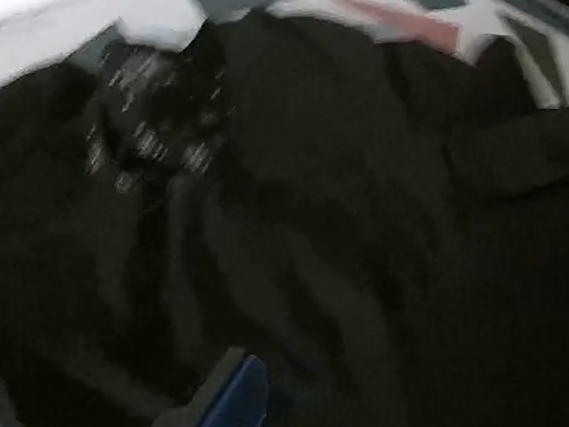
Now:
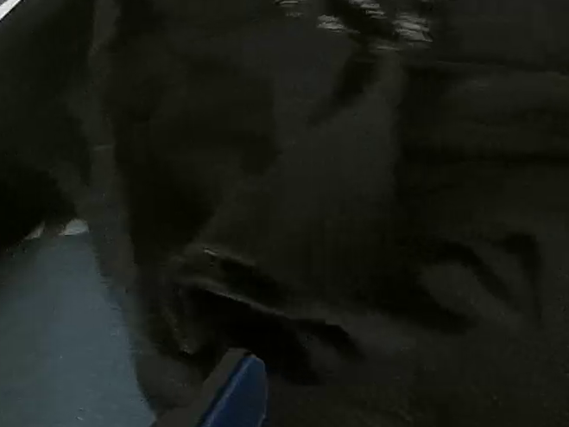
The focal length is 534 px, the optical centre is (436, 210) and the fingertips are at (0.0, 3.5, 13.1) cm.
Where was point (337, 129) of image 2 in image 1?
[153, 275]
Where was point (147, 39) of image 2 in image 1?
out of view
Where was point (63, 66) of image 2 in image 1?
out of view
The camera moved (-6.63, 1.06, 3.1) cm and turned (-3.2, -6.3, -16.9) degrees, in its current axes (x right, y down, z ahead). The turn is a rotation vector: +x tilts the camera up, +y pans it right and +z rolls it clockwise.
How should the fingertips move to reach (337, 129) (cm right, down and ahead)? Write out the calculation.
Match in image 1: (153, 275)
Lens distortion: too large to triangulate
Depth ~ 18.0 cm
Right of the camera = (x - centre x) * depth / focal length = (337 - 436) * 18.0 / 534 = -3.3 cm
Down from the camera = (y - centre y) * depth / focal length = (129 - 210) * 18.0 / 534 = -2.7 cm
Offset = (right, down, depth) - fingertips = (-3.3, -2.7, 18.0) - (0.0, 3.5, 13.1) = (-3.3, -6.2, 4.9) cm
Between the fingers? no
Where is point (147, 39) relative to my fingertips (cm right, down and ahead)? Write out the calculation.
Match in image 1: out of view, so can't triangulate
Depth ~ 16.1 cm
Right of the camera ~ -10.2 cm
Down from the camera ~ -6.0 cm
Offset = (right, down, depth) - fingertips = (-10.2, -6.0, 16.1) - (0.0, 3.5, 13.1) = (-10.2, -9.5, 3.0) cm
Between the fingers? no
